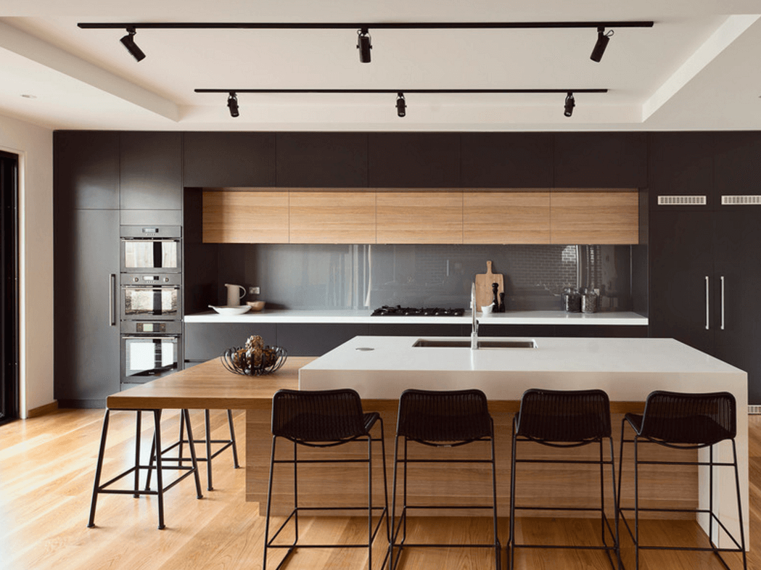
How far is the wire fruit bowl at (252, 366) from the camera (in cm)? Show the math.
Edge pixels: (221, 360), (287, 357)
Physical span ≈ 37.6 cm
Span in pixels = √((287 − 221)² + (360 − 357)²) = 66 px
Focal length ≈ 610 px
Depth = focal length × physical span ÷ span in pixels = 610 × 37.6 ÷ 66 = 347.5 cm
